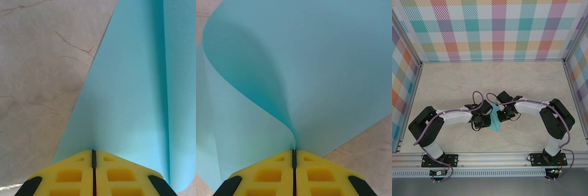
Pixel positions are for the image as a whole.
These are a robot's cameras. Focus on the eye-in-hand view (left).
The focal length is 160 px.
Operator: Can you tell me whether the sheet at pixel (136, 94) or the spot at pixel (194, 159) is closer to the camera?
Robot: The sheet at pixel (136, 94) is nearer the lens.
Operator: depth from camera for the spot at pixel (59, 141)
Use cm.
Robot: Roughly 8.3 cm from the viewpoint.
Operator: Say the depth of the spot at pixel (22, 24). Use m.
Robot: That's 0.060 m.
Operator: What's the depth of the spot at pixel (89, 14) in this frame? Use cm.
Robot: Estimated at 6.7 cm.
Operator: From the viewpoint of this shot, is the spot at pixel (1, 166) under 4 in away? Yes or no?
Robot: Yes.
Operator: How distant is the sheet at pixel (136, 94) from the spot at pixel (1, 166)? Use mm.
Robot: roughly 78 mm
